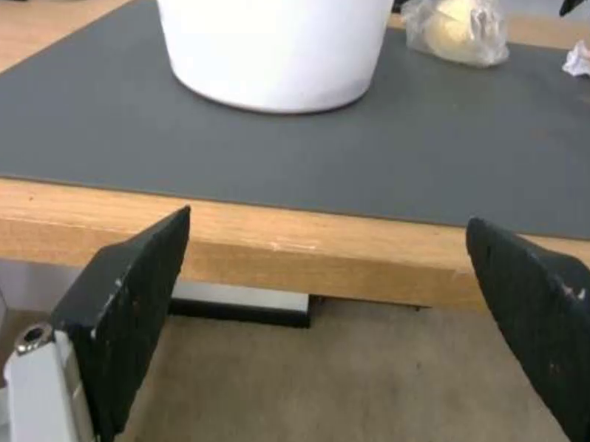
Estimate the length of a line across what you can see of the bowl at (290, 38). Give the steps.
True size: about 17.4 cm
Edge pixels: (164, 38), (383, 38)
Size in the image = 383 - 164 = 219 px
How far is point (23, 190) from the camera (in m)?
0.185
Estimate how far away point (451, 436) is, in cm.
98.3
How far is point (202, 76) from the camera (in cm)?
26.7
